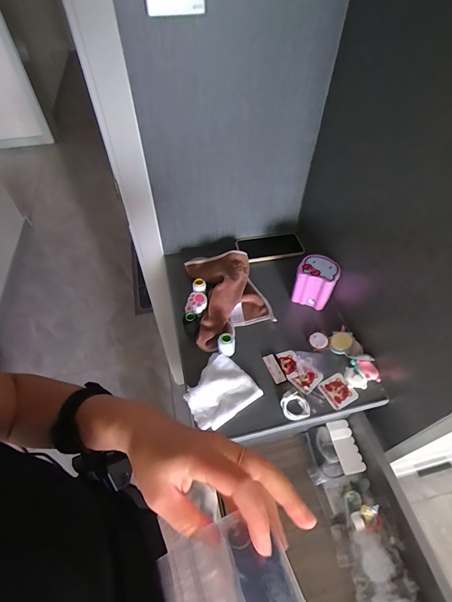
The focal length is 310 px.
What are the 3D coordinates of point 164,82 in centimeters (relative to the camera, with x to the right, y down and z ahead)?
(-9.7, -34.2, 49.0)

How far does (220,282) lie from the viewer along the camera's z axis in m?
0.64

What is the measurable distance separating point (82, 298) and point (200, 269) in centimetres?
87.4

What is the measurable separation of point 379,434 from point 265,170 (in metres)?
0.60

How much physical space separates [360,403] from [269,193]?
46.4 cm

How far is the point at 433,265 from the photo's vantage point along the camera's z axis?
431 mm

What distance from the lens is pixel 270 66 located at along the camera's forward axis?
1.649 ft

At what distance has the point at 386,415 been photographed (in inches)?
26.59

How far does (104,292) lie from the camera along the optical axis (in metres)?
1.42

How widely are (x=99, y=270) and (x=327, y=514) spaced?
1.27 metres

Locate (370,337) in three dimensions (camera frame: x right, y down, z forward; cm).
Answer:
(27.6, 7.0, 60.0)

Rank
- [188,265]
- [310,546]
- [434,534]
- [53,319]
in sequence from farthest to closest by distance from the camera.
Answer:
[53,319] > [434,534] > [188,265] > [310,546]

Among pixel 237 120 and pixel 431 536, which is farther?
pixel 431 536

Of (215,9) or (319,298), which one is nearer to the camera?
(215,9)

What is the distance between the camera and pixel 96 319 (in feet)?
4.45

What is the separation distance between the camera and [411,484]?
109.3cm

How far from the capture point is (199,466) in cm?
22.0

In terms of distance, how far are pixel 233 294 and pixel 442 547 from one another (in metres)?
1.07

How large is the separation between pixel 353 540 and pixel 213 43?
2.665 ft

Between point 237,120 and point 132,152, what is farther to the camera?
point 132,152

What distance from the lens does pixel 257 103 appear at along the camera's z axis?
21.18 inches

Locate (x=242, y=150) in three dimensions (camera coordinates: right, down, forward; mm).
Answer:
(30, -285, 595)

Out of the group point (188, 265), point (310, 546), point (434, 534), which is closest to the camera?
point (310, 546)
